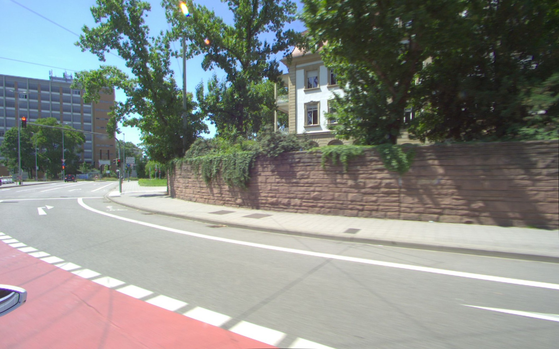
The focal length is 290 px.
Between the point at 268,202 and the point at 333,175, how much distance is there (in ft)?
10.6

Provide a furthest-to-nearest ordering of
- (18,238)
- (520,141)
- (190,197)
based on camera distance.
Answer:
(190,197) > (520,141) > (18,238)

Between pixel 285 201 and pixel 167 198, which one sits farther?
pixel 167 198

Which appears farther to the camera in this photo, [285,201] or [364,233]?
[285,201]

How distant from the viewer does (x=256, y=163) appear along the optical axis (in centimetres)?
1273

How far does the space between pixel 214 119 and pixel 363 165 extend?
1750cm

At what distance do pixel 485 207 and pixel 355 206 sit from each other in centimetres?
382

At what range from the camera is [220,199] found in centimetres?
1456

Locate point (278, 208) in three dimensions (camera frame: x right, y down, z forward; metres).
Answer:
(-0.05, 1.16, 12.07)

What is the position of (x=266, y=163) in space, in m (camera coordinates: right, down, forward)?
(-0.58, -0.71, 12.39)

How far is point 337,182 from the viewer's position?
1058cm

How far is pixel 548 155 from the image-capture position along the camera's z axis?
7777mm

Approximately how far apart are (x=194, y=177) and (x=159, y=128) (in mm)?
7752

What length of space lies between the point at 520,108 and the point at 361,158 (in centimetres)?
542

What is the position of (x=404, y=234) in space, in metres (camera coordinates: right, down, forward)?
(3.29, 1.39, 7.54)

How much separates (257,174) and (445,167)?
283 inches

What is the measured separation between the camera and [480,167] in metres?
8.49

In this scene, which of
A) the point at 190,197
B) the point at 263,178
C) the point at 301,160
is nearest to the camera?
the point at 301,160

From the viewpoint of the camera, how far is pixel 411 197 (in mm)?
9393

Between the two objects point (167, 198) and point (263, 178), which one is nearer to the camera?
point (263, 178)

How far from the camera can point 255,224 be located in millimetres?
9481

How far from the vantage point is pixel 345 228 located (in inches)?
333

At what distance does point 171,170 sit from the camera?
19.7 metres
